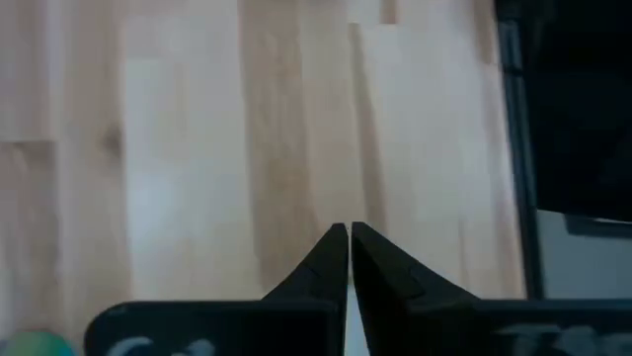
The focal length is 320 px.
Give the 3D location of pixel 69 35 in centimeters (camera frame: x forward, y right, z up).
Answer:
(22.9, -18.1, 10.5)

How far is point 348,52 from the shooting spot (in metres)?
0.268

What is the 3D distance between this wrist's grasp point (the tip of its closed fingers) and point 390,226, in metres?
0.164

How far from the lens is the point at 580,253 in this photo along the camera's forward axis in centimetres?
29.6

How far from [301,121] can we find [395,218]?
11.1 cm

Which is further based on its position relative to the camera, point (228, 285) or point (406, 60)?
point (406, 60)

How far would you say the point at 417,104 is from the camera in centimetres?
27.7

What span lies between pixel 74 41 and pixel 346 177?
224 millimetres

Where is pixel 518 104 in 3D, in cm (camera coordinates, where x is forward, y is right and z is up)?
(29.7, 18.7, 7.2)

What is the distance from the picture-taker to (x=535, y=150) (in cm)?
29.8

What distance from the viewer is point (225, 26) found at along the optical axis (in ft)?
0.820

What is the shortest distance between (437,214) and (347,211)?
81mm

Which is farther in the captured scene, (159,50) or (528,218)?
(528,218)

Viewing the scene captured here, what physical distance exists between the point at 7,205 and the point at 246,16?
0.710 ft

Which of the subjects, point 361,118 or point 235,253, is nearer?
point 235,253

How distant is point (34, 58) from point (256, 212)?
0.190 m

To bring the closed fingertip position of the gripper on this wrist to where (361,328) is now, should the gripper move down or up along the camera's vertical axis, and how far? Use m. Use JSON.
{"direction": "down", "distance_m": 0.099}

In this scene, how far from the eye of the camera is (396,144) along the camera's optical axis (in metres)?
0.271

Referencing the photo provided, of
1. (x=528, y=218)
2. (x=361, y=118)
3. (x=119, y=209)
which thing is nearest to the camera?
(x=119, y=209)

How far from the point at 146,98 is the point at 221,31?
0.077 metres

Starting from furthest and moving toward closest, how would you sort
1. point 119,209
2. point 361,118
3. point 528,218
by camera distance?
point 528,218
point 361,118
point 119,209

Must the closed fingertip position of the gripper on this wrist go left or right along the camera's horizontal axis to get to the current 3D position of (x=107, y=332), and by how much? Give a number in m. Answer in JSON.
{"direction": "left", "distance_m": 0.034}

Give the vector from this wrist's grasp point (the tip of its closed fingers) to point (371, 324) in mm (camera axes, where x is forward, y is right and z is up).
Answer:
(-27, 3, -18)

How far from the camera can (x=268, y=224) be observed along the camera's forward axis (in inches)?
9.71

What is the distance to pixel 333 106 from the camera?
0.861 feet

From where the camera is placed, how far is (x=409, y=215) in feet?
0.883

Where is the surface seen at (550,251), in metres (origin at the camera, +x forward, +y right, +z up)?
(0.292, 0.213, -0.065)
